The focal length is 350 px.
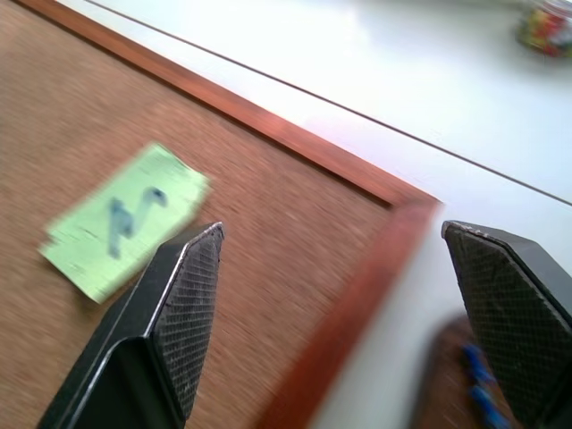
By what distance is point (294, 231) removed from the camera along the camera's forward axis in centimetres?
16.9

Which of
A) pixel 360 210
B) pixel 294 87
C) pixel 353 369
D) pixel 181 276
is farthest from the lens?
pixel 294 87

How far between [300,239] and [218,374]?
68mm

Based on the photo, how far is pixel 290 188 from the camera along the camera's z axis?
18.4cm

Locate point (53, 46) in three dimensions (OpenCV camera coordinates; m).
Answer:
(-0.160, -0.118, 0.245)

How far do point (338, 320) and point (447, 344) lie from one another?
46mm

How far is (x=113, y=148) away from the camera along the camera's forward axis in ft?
0.639

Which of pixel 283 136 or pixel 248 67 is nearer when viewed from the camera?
pixel 283 136

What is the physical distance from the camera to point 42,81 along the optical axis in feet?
0.734

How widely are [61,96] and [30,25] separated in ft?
0.296

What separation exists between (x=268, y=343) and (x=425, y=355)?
64mm

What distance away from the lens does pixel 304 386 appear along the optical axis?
0.427 ft

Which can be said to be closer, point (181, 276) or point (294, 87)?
point (181, 276)

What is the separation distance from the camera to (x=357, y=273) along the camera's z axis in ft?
0.516

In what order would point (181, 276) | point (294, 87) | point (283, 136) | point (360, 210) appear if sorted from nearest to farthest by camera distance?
point (181, 276)
point (360, 210)
point (283, 136)
point (294, 87)

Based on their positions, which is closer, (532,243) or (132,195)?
(532,243)

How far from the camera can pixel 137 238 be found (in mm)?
164

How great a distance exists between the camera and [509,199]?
0.197m

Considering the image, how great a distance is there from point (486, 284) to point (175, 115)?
0.187 meters

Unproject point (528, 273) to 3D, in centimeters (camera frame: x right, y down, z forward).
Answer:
(4.8, 1.2, 6.7)

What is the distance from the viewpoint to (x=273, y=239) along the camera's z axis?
166 mm

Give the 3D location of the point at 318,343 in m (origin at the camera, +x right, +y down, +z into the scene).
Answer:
(0.015, 0.051, 0.139)
